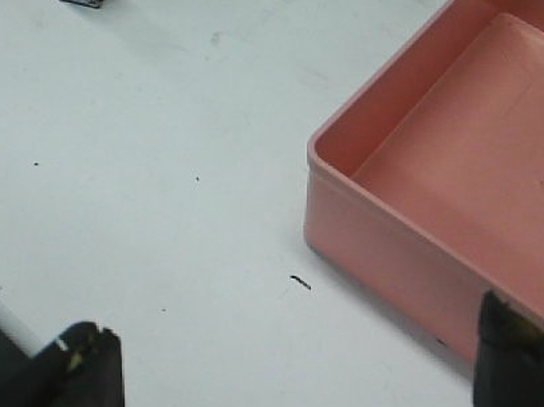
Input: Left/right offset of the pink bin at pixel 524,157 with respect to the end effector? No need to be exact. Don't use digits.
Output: eighteen centimetres to the right
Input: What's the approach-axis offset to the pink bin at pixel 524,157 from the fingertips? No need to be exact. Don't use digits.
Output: thirty-eight centimetres
